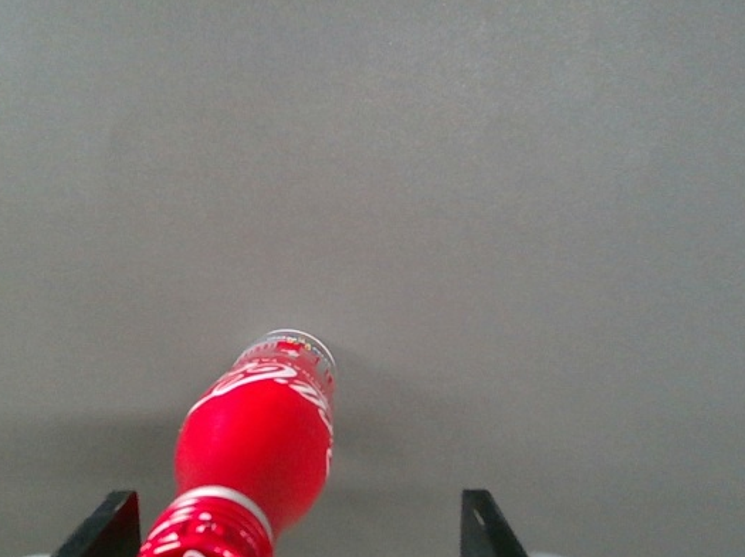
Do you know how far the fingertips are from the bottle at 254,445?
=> 0.022 meters
